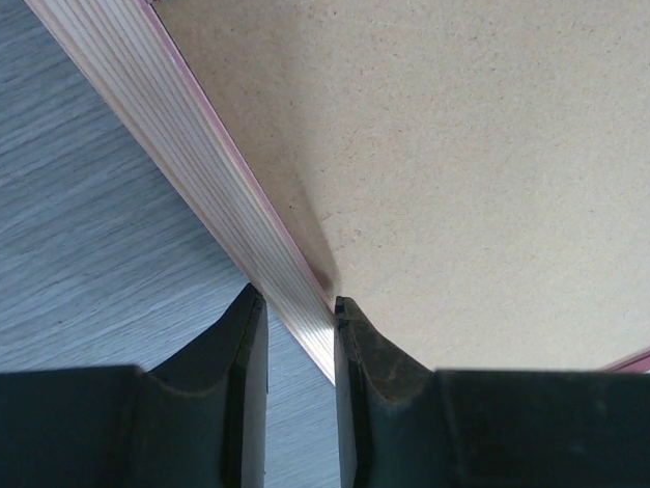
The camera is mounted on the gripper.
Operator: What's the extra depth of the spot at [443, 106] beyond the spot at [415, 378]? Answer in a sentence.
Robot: Subtracting the depth of the spot at [415, 378] from that of the spot at [443, 106] gives 41 millimetres.
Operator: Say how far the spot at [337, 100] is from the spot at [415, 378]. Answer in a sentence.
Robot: Going straight from the spot at [337, 100] to the spot at [415, 378] covers 68 millimetres.
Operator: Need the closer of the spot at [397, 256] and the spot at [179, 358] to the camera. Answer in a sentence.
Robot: Between the spot at [397, 256] and the spot at [179, 358], the one closer to the camera is the spot at [179, 358].
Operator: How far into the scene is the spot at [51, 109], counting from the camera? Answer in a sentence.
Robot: Along the camera's viewing axis, the spot at [51, 109] is 98 millimetres out.
